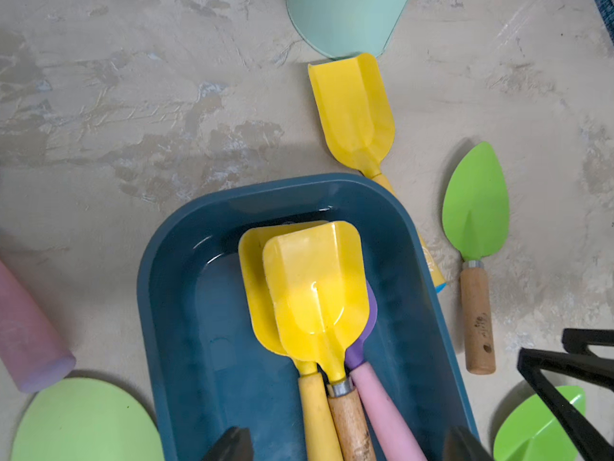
In the image, the pink handle is, relative to the box seen at [203, 349], on the right.
The way the box seen at [203, 349] must go, vertically in the frame, to land at the pink handle is down.
